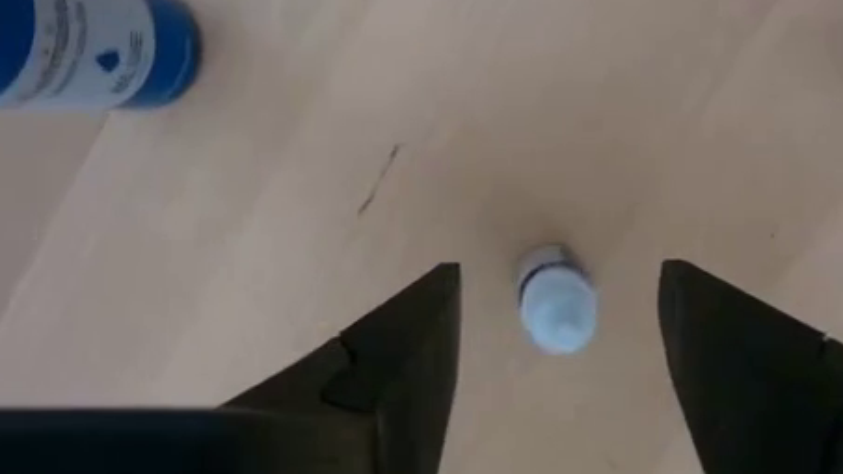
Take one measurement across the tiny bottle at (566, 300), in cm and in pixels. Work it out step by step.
True span ≈ 1.8 cm
Endpoints: (518, 300), (596, 300)
Span in pixels = 596 − 518 = 78 px
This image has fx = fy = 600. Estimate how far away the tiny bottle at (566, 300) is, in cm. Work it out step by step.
Distance = focal length × true span ÷ span in pixels = 600 × 1.8 ÷ 78 = 13.8 cm
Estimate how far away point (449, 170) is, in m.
0.167
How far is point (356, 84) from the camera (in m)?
0.164
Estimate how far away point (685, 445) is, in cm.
17.7
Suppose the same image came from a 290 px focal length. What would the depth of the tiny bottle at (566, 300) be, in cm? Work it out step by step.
Distance = focal length × true span ÷ span in pixels = 290 × 1.8 ÷ 78 = 6.7 cm
